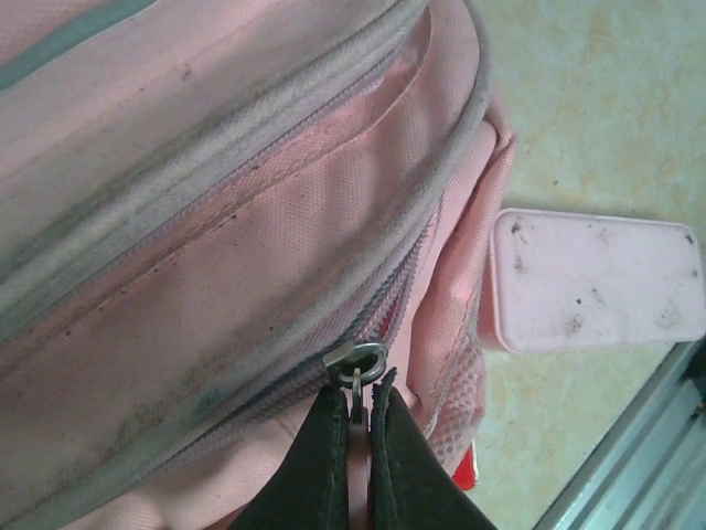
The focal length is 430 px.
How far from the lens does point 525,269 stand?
259mm

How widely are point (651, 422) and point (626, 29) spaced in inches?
12.74

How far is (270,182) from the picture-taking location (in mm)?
207

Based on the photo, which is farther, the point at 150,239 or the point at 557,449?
the point at 557,449

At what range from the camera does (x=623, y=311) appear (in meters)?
0.283

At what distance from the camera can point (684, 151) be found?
1.232 ft

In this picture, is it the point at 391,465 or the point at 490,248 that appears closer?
the point at 391,465

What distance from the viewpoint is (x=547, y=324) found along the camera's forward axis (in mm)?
258

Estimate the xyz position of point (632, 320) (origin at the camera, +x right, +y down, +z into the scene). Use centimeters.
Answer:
(18.8, 3.7, 28.5)

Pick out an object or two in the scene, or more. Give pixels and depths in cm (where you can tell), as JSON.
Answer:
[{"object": "bag", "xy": [222, 221]}, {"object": "red packet", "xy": [466, 469], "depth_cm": 24.5}, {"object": "flat pink pencil case", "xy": [596, 282], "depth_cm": 27.7}]

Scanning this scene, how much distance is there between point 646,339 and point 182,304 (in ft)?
0.966

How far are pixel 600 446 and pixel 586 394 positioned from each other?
3.7 centimetres

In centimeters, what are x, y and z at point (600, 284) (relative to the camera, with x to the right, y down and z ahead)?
(16.2, 1.3, 27.8)

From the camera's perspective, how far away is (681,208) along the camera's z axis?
36.4 centimetres

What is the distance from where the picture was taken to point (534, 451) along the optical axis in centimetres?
27.7

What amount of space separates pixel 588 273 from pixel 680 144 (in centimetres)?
20.2

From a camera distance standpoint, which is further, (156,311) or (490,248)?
(490,248)

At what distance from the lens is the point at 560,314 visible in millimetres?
263
